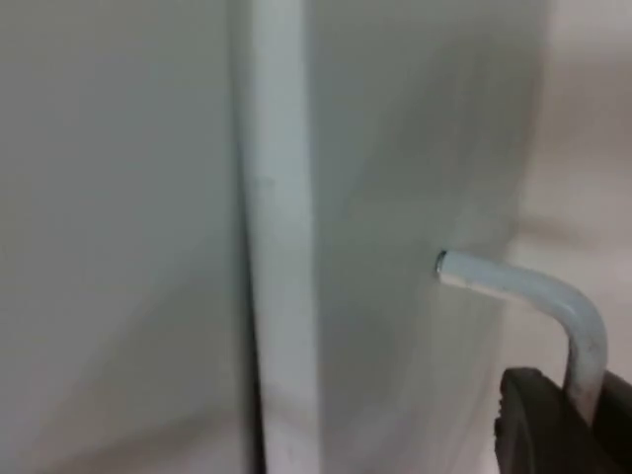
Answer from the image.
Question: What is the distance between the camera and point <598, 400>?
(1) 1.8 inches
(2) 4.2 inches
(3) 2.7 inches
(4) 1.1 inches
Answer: 2

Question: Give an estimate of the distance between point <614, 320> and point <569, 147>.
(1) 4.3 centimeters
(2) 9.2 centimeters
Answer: 1

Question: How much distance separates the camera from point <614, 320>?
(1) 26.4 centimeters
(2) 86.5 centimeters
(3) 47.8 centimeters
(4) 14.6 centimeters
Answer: 4

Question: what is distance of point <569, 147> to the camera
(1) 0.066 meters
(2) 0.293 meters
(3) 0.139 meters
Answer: 3

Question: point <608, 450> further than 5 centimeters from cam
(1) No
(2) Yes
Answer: 2

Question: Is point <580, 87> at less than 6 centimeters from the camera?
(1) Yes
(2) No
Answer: 2

